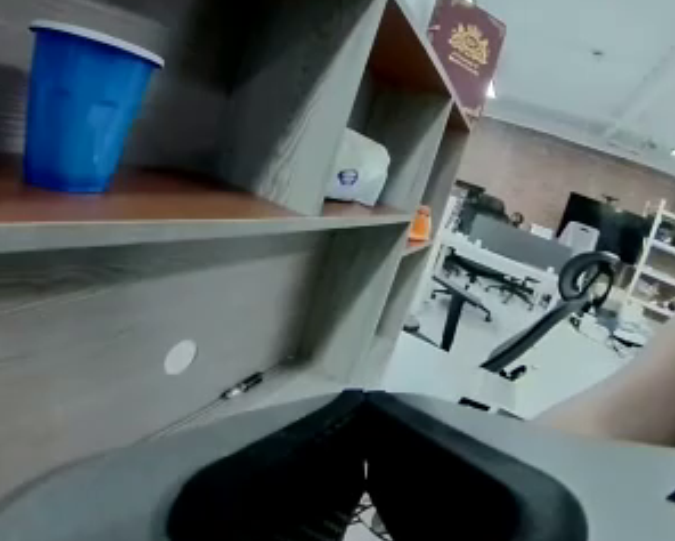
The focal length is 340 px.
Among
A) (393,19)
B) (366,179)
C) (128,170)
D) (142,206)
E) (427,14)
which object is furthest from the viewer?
(427,14)

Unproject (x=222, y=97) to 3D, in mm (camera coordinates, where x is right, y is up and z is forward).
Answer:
(-115, 166, 301)

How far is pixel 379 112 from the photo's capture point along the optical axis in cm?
55.0

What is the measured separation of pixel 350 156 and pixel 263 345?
0.363 meters

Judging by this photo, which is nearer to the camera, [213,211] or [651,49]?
[213,211]

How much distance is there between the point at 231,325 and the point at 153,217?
1.124 feet

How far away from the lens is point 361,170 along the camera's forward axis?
0.374 metres

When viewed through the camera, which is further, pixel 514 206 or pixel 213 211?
pixel 514 206

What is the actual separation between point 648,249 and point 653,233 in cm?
22.5

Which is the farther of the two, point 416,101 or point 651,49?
point 651,49

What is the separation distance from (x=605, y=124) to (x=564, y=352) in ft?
10.145

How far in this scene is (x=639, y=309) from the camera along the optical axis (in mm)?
3729

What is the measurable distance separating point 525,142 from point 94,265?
4.872m

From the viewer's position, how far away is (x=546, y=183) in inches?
156.53

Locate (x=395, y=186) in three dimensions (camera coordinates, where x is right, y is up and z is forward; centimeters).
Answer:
(9.8, 14.2, 56.1)

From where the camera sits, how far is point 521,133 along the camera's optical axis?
3.958 meters

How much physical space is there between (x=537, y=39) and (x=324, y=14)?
384.3cm

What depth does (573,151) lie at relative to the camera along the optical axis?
3788mm

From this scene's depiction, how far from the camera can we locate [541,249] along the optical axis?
8.228 ft

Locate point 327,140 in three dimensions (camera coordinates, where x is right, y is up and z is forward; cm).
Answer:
(-0.9, 10.6, 26.7)

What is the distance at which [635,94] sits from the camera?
2.733 m

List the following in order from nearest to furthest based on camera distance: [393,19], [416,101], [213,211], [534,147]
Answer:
[213,211] < [393,19] < [416,101] < [534,147]

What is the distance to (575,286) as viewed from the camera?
87.8 centimetres
